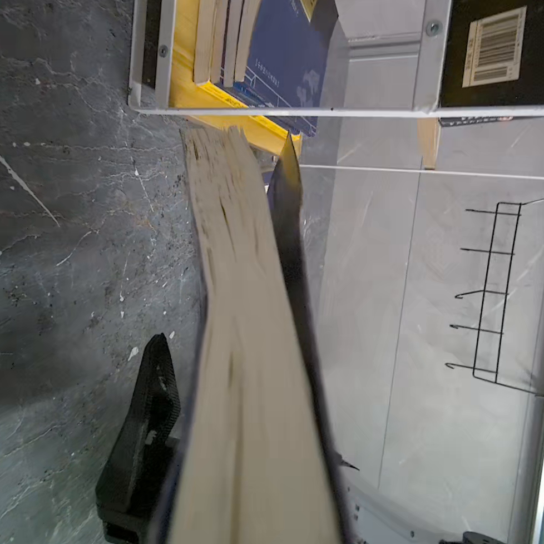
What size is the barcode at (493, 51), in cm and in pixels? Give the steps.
True size ≈ 3.9 cm
Edge pixels: (490, 83), (498, 14)
Size in pixels = √((498 - 490)² + (83 - 14)²) = 69 px
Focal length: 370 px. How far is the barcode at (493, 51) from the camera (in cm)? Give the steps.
Distance = focal length · true size / size in pixels = 370 · 3.9 / 69 = 20.9 cm
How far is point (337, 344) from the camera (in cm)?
92.5
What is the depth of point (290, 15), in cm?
31.6
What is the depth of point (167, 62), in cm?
26.3
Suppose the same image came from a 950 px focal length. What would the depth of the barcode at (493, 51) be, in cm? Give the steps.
Distance = focal length · true size / size in pixels = 950 · 3.9 / 69 = 53.7 cm
